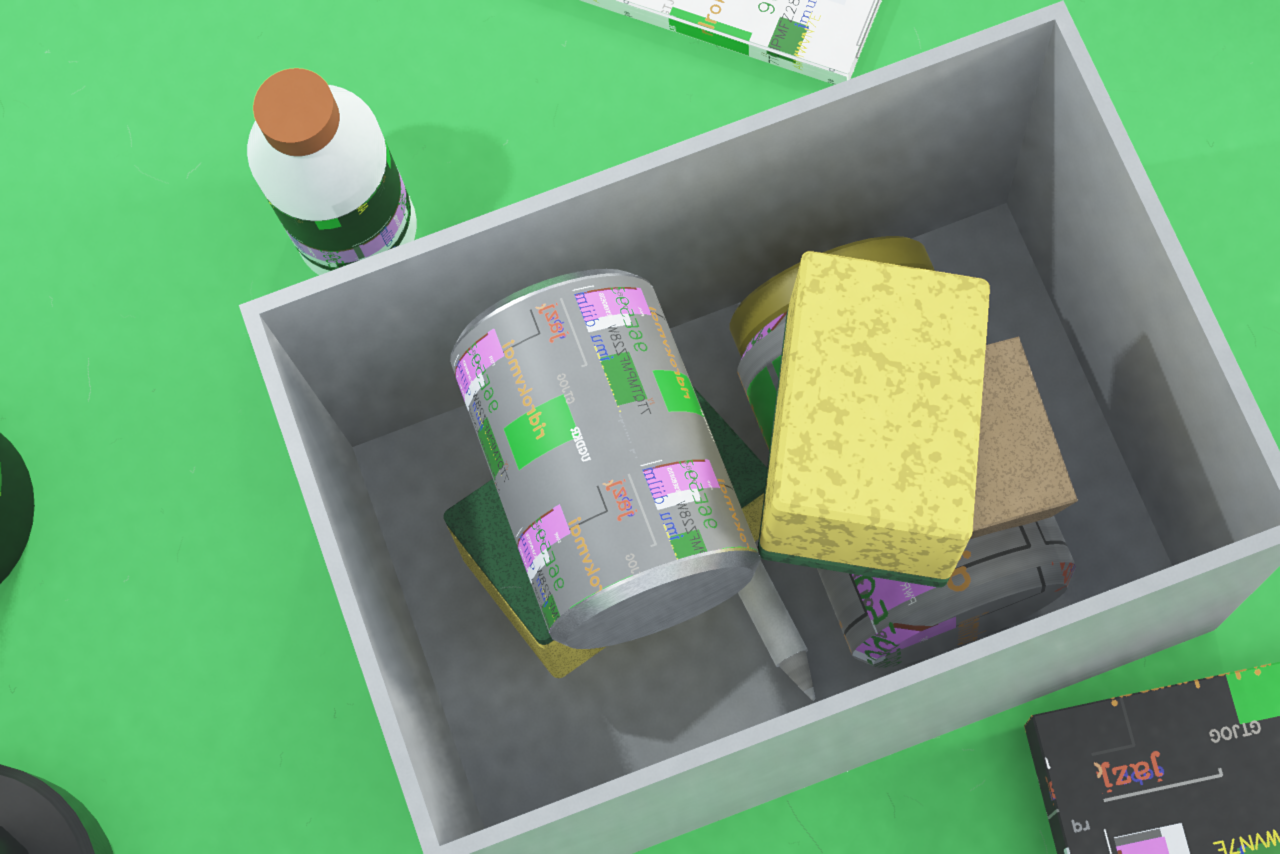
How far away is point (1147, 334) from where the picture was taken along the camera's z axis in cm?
77.5

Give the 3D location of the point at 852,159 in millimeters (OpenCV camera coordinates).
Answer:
(78, -98, 797)

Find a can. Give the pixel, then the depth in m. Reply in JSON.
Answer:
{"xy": [602, 458], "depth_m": 0.694}

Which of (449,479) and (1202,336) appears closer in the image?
(1202,336)

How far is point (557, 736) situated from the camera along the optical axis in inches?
33.64

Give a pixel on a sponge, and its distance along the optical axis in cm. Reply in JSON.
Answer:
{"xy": [876, 421], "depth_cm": 70.6}

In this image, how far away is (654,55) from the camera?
93.7cm

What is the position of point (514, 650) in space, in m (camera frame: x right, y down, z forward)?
(-0.050, 0.089, 0.865)

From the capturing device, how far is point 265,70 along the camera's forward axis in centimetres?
94.6

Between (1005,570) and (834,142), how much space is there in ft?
0.54

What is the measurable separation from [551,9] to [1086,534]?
0.32 metres

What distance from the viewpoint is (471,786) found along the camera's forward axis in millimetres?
851

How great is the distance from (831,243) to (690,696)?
189 mm

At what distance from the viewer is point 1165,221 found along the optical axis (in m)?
0.72

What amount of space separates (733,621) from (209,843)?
22.4cm

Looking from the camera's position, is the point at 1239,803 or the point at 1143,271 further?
the point at 1239,803

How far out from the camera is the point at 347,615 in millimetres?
702

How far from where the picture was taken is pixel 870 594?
787mm

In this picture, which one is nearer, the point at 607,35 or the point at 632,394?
the point at 632,394
